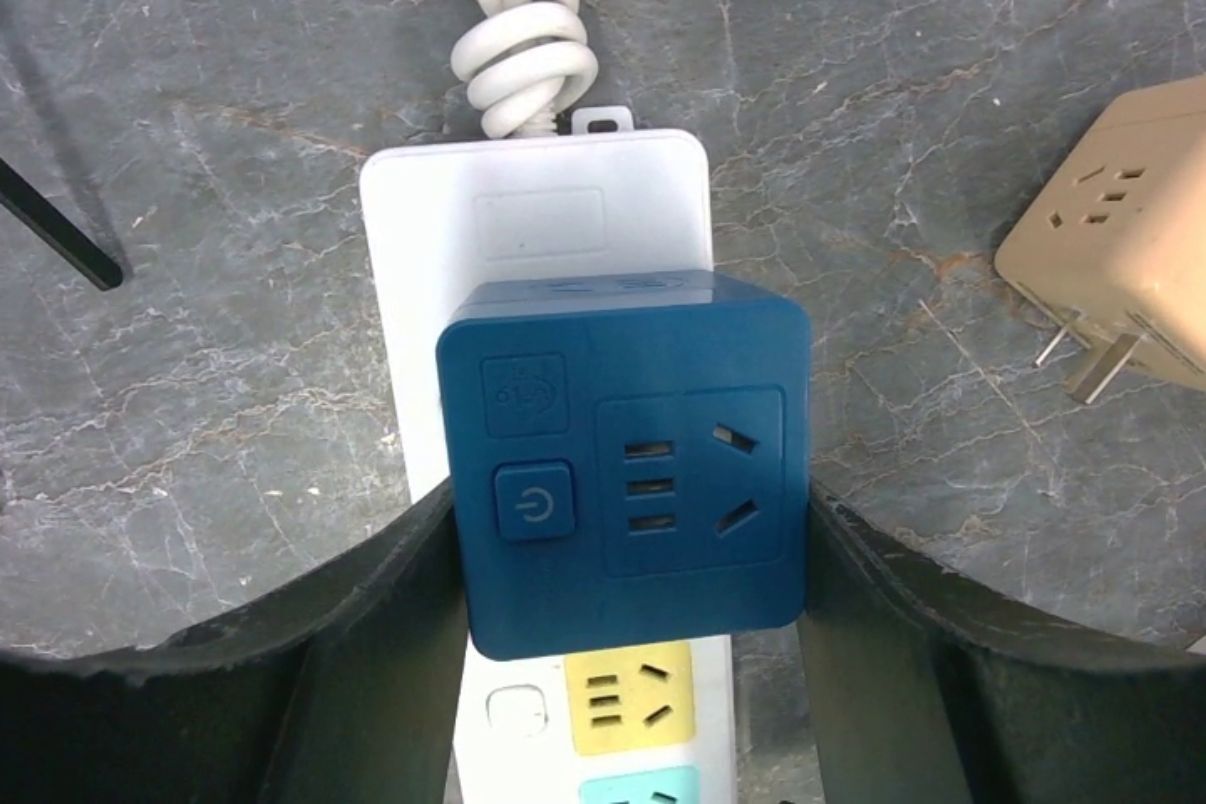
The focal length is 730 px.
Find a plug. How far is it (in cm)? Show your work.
Location: (625, 381)
Edge pixels: (451, 475), (806, 440)
Size in the image = √((806 − 451)² + (475 − 440)²) = 357 px
Physical size ≈ 5.7 cm
Distance from the camera = focal length × physical size ÷ size in the image = 730 × 5.7 ÷ 357 = 11.7 cm
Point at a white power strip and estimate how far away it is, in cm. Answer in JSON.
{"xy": [587, 205], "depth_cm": 16.3}
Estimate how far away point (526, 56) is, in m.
0.165
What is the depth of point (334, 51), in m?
0.177
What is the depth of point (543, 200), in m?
0.161
